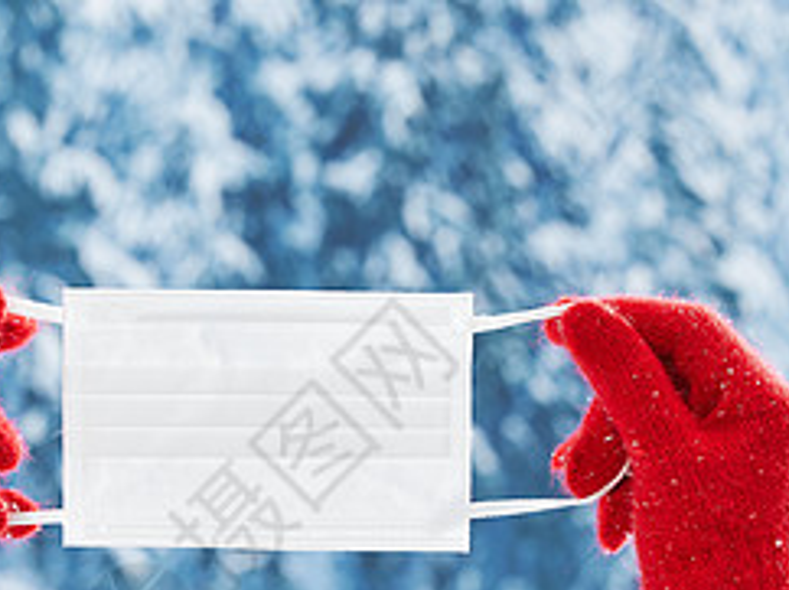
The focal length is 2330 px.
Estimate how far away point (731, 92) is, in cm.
127.2
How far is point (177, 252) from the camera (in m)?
1.24
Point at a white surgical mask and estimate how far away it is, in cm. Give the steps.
Pixel: (272, 422)
Endpoints: (63, 415), (598, 493)
Size in the image = sqrt((598 - 63)^2 + (493 - 415)^2) = 541 px
Actual size ≈ 24.0 cm
Depth = focal length * actual size / size in the image = 2330 * 24.0 / 541 = 103.4 cm
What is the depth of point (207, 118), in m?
1.25
